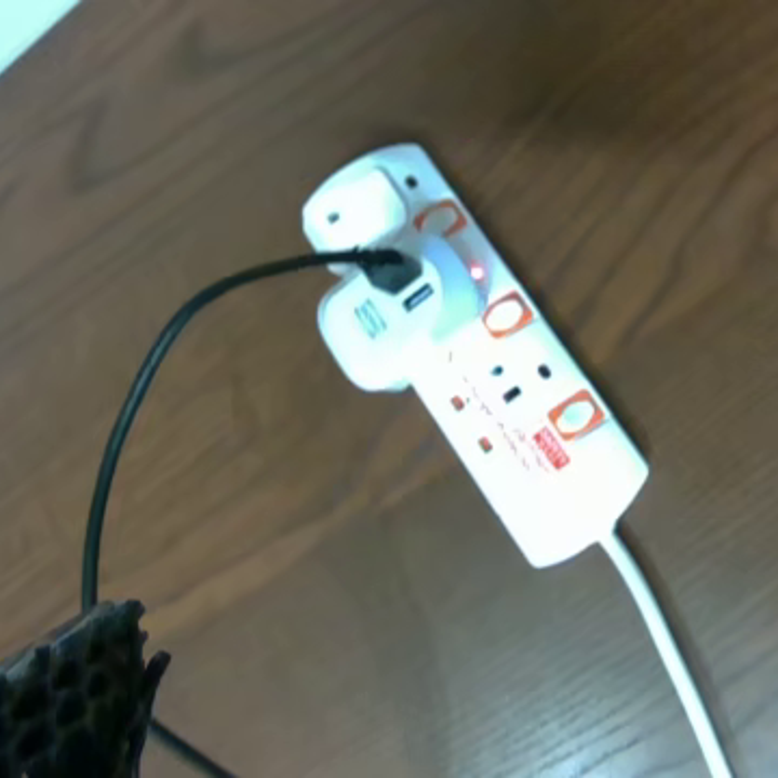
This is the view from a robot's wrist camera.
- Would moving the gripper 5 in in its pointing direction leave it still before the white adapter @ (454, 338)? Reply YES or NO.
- YES
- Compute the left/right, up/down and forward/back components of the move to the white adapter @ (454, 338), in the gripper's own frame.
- left by 0.2 in; down by 1.5 in; forward by 8.7 in
